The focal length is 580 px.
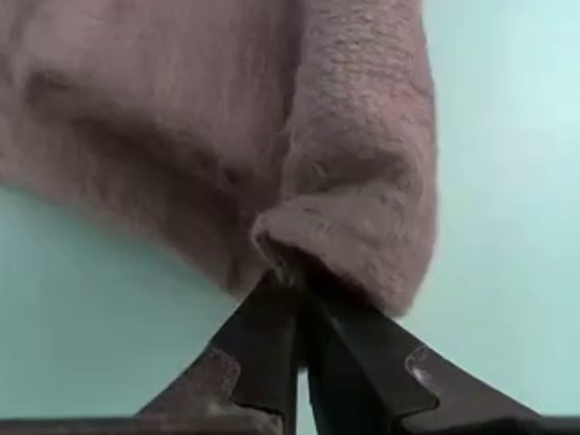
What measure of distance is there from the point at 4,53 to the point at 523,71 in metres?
0.17

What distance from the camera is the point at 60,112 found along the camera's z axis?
123mm

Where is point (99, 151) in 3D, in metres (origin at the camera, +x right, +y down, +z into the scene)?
(-0.043, -0.015, 0.128)

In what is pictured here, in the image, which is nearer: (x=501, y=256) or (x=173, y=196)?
(x=173, y=196)

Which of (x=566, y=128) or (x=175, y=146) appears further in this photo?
(x=566, y=128)

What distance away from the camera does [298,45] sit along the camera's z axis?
0.14 m

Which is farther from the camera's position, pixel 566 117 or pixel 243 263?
pixel 566 117

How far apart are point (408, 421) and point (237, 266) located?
0.08 m

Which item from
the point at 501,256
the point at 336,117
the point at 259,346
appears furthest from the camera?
the point at 501,256

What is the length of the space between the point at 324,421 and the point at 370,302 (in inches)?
0.83

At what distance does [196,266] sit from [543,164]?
133 mm

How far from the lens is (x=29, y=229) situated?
11.9 cm

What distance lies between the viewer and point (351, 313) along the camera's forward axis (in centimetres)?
8.7

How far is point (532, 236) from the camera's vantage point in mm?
200

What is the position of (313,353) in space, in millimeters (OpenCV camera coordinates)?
(3, 21, 92)

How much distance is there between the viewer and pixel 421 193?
11.3 centimetres

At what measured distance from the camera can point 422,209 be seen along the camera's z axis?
0.369 ft

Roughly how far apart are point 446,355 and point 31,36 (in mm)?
140

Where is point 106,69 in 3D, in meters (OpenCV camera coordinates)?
(-0.041, -0.033, 0.124)

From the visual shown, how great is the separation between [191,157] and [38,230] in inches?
1.46

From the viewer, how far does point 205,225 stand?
13.6 cm

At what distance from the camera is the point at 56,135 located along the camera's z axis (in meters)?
0.12

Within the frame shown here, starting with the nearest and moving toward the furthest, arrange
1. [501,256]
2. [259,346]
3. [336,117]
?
[259,346] → [336,117] → [501,256]
